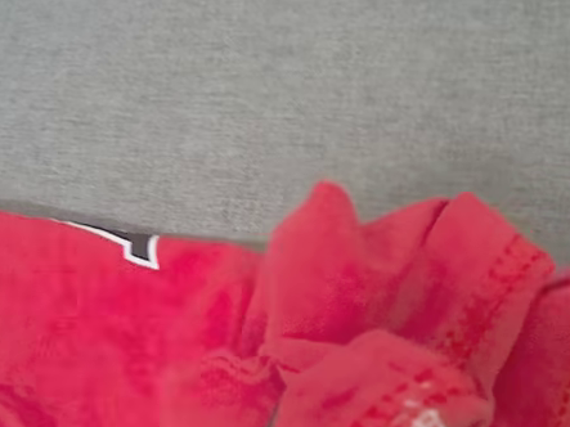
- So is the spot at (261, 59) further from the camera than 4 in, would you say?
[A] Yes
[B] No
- [A] Yes
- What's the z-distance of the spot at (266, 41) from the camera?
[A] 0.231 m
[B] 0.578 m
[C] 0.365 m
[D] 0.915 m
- [A] 0.231 m
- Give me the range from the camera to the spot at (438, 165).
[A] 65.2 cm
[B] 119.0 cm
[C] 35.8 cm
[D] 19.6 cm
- [D] 19.6 cm
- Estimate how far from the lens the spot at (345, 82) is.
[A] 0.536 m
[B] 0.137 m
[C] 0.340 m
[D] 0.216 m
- [D] 0.216 m
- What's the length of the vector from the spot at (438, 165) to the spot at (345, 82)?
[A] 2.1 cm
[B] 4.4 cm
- [B] 4.4 cm
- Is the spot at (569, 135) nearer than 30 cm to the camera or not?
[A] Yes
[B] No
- [A] Yes
